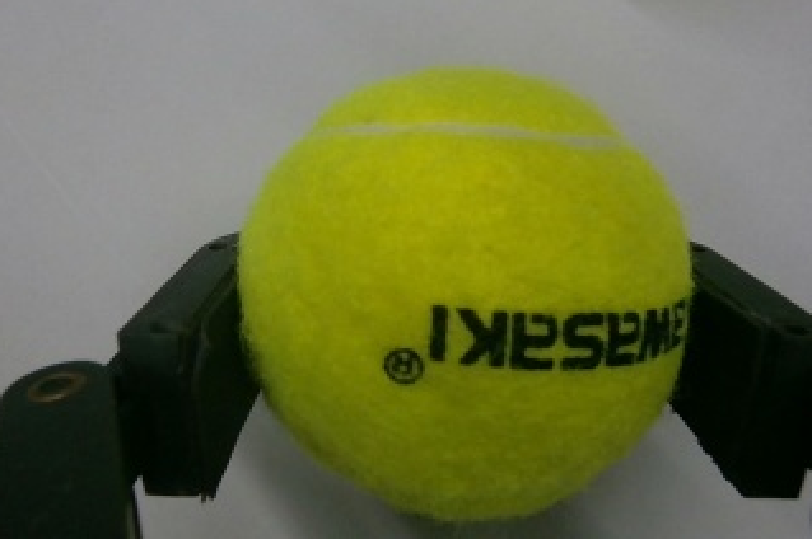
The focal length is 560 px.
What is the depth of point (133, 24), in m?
0.147
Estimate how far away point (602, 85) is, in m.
0.139
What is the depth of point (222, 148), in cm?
13.5
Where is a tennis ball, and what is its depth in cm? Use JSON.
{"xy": [467, 286], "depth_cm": 5.7}
